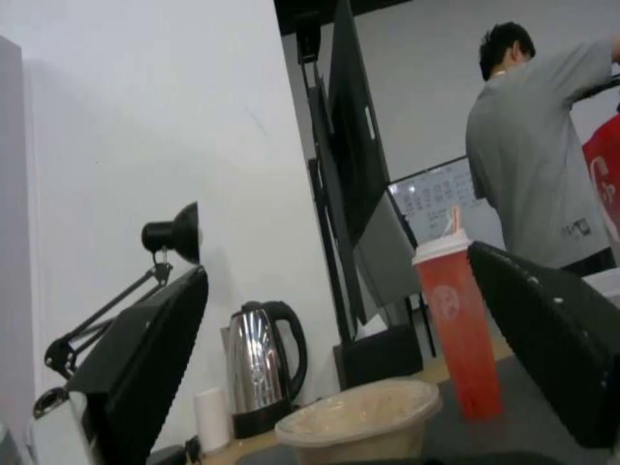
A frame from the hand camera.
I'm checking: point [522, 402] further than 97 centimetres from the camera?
No.
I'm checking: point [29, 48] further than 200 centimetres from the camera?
No.
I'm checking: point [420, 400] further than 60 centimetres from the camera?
No.
